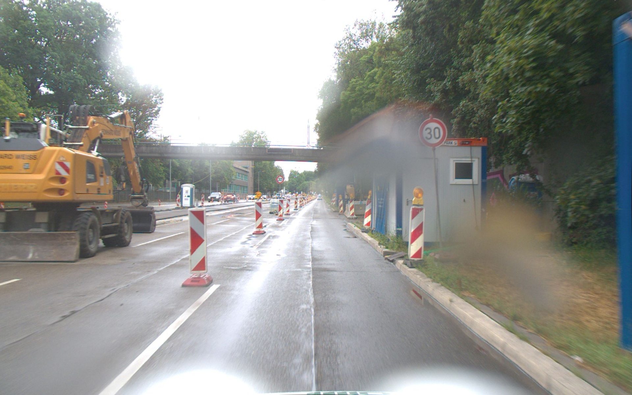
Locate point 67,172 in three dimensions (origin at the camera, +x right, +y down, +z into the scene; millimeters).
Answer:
(-5517, -452, 11542)

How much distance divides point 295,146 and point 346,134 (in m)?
16.2

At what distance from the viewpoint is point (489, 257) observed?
1294 cm

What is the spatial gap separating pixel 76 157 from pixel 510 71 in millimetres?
9105

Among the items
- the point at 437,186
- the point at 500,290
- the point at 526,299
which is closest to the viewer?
the point at 526,299

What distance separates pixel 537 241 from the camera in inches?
581

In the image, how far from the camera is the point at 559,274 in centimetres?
920

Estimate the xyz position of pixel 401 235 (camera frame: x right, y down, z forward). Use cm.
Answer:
(214, 104, 1418)

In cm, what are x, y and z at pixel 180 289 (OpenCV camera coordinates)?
(-227, 147, 858)

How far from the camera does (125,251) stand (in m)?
14.1

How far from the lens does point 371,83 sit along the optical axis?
207 feet

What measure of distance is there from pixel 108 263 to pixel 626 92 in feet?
34.2

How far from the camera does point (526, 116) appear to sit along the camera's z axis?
10658mm

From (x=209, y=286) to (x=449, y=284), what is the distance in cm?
395

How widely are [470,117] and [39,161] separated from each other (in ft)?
39.4

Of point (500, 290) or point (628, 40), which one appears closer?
point (628, 40)

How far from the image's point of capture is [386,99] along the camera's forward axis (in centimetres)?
3106

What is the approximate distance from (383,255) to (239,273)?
16.6 feet

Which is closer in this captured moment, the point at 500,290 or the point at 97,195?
the point at 500,290

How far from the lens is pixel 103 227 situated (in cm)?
1325

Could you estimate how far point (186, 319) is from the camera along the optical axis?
6.44m

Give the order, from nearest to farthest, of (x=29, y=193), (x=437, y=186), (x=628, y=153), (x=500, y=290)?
(x=628, y=153)
(x=500, y=290)
(x=29, y=193)
(x=437, y=186)

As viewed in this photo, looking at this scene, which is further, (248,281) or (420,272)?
(420,272)
